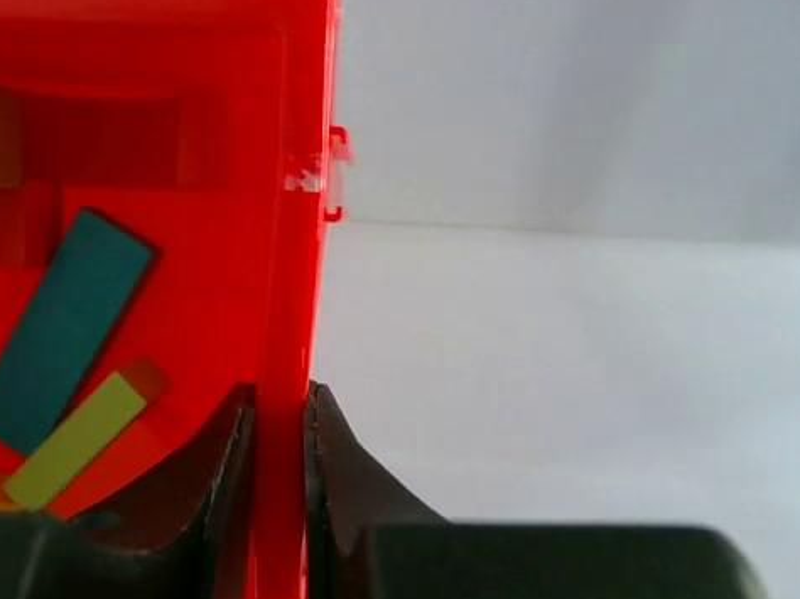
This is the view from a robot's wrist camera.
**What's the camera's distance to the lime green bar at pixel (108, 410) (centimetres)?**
Along the camera's viewing axis, the lime green bar at pixel (108, 410) is 17.8 centimetres out.

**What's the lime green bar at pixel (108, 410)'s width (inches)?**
Measured across, the lime green bar at pixel (108, 410) comes to 0.5 inches.

